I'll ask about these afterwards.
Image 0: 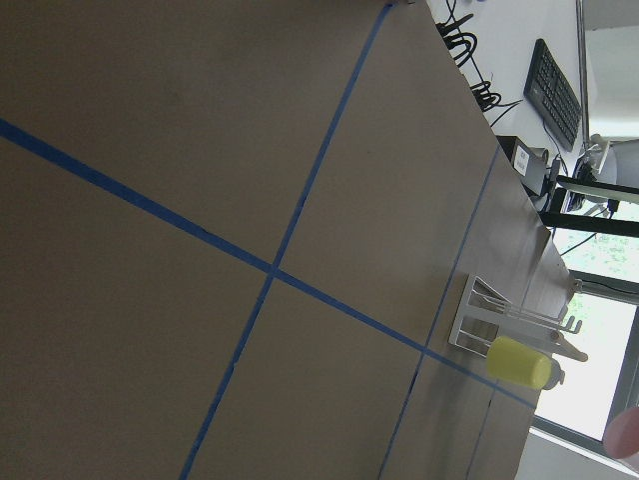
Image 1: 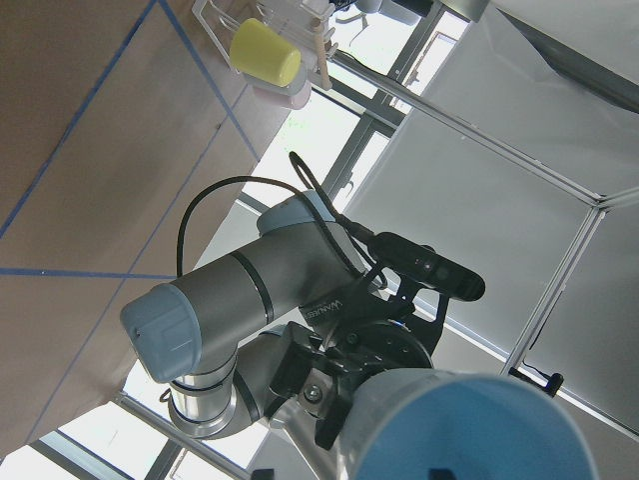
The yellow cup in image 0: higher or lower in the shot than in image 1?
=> lower
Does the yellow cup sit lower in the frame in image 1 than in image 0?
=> no
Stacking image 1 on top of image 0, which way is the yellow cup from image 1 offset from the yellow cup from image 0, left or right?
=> left
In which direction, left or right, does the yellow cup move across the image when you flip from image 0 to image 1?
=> left
